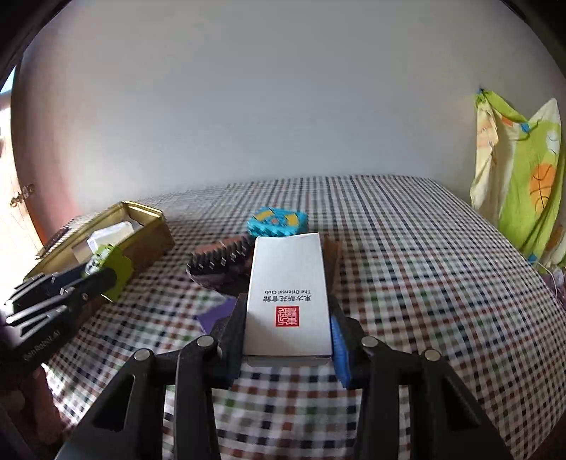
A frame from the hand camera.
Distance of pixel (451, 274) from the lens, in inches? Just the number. 7.5
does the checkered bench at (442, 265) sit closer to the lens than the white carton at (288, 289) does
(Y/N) N
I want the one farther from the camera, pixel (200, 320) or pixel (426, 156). pixel (426, 156)
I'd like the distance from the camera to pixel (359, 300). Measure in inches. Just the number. 7.1
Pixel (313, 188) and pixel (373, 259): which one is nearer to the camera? pixel (373, 259)
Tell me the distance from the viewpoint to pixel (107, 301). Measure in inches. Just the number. 7.5
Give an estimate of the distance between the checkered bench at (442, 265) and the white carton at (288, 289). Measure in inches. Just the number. 7.9
